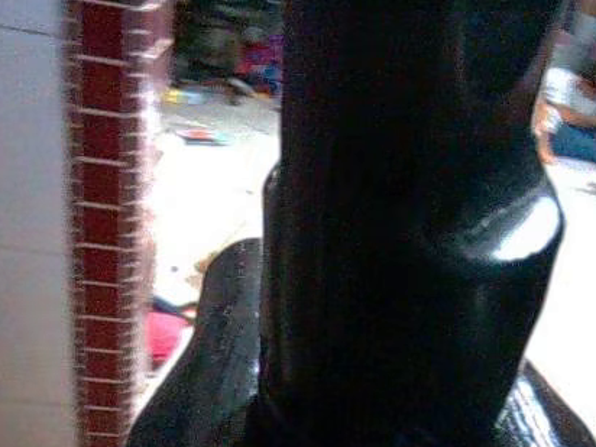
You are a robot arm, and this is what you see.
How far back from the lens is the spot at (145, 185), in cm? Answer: 62.2 centimeters.
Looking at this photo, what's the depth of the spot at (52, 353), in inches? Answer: 26.8 inches.
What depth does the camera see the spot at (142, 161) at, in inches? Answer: 23.0 inches.
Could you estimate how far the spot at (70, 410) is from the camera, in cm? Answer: 72.7 centimeters.
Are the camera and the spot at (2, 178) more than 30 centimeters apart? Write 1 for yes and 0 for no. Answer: 1
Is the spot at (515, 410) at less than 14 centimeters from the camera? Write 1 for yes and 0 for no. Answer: 1
